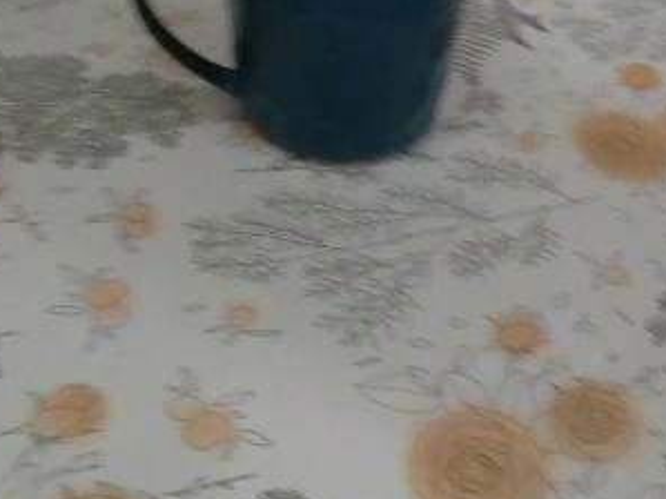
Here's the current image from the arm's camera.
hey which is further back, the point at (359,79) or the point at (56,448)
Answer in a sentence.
Of the point at (359,79) and the point at (56,448), the camera is farther from the point at (359,79).
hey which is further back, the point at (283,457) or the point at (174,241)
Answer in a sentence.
Of the point at (283,457) and the point at (174,241), the camera is farther from the point at (174,241).
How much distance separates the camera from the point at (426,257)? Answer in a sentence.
The distance from the camera to the point at (426,257) comes out to 302 millimeters.
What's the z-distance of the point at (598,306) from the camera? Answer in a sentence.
The point at (598,306) lies at roughly 292 millimeters from the camera.
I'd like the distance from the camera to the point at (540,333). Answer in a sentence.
The estimated depth of the point at (540,333) from the camera is 282 millimeters.
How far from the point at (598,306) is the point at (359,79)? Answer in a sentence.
The actual distance between the point at (359,79) and the point at (598,306) is close to 114 millimeters.
